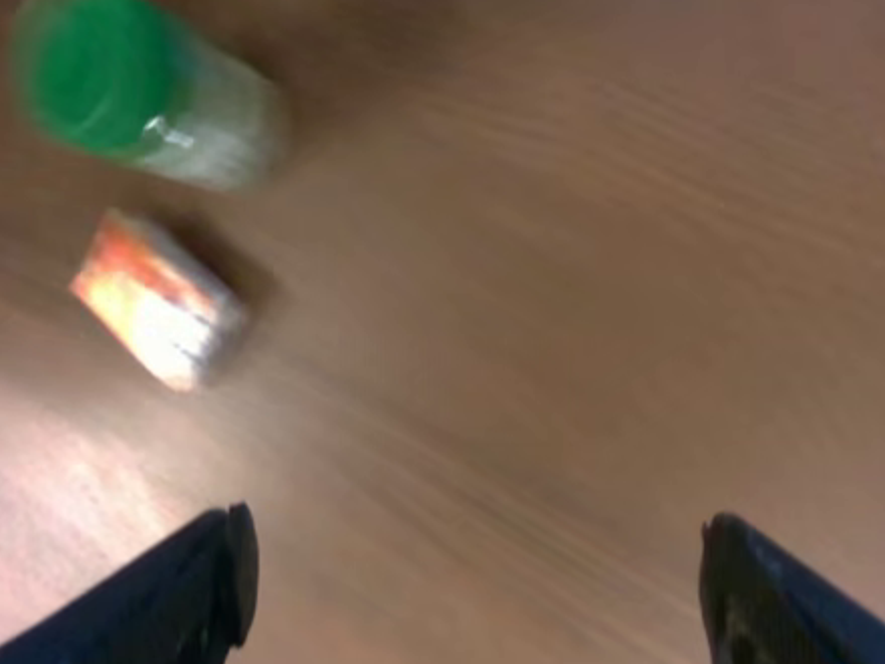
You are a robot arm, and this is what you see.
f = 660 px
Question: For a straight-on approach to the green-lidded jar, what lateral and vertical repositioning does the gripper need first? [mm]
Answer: left by 129 mm, up by 44 mm

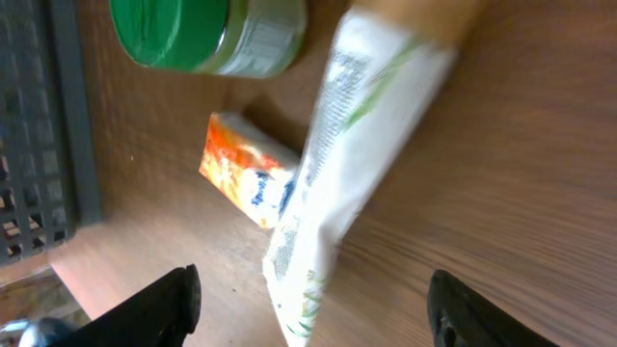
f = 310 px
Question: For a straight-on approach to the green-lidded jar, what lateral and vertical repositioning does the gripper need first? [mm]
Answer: left by 35 mm, up by 68 mm

